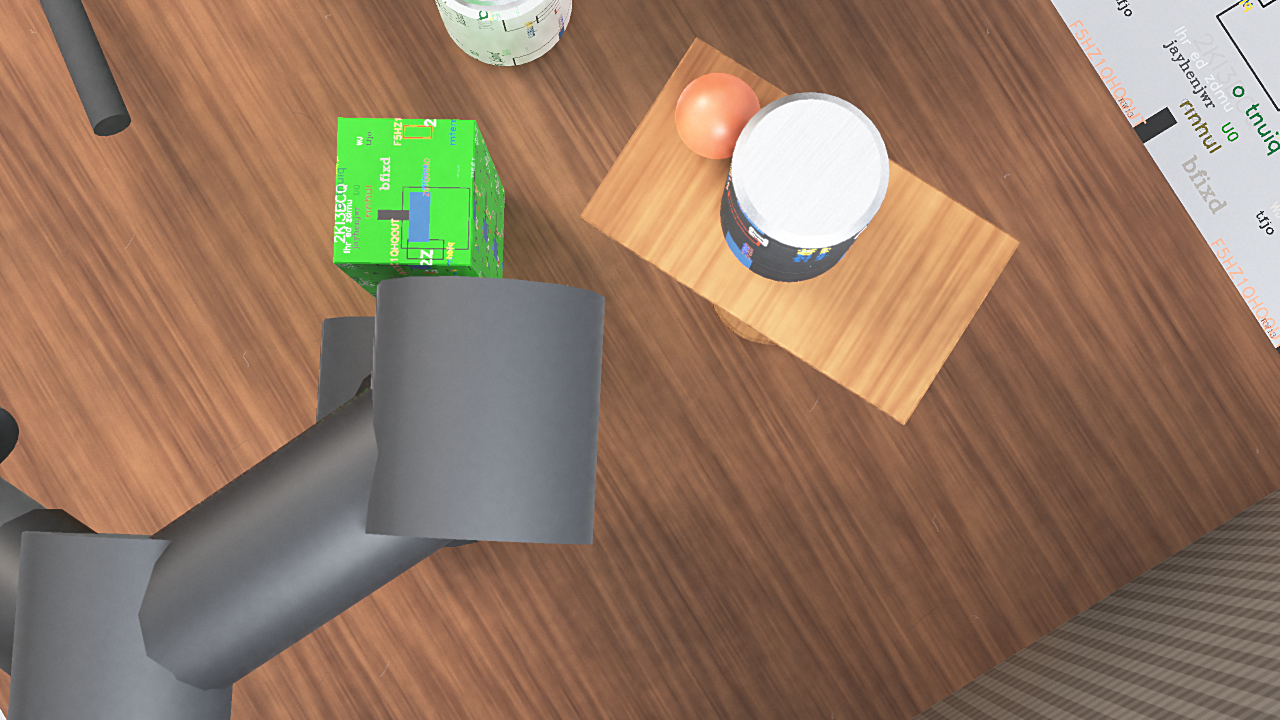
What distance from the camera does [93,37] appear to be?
3.465 feet

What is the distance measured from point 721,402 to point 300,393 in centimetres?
24.9

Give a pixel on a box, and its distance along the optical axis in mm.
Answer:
(416, 201), 907 mm

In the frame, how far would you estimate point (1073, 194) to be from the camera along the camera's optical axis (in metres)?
1.11

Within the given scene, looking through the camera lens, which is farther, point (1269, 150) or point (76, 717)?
point (1269, 150)

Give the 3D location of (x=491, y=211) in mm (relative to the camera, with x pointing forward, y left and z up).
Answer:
(1016, 81, 81)

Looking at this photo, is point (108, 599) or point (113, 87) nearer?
point (108, 599)

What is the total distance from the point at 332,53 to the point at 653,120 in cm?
29.5

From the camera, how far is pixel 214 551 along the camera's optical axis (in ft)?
2.45

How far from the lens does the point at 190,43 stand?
1.12 meters

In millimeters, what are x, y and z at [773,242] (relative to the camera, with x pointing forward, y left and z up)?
(786, -56, 50)

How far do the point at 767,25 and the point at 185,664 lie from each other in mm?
551

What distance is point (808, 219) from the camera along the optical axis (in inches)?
30.46

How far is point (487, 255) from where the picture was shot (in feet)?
3.26

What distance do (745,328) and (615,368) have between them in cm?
8.0

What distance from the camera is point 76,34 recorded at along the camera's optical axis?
3.447 feet

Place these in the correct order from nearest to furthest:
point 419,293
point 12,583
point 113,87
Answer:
point 419,293 → point 12,583 → point 113,87

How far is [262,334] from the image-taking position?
3.613ft
